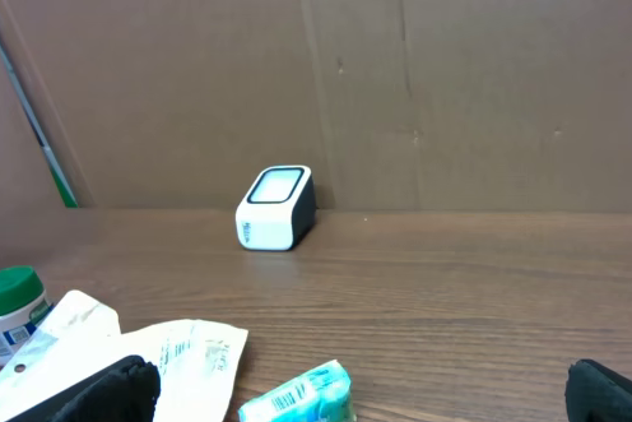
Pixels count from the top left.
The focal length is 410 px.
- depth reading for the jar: 16 in.
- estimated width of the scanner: 5 in.
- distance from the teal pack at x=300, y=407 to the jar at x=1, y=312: 13 in.
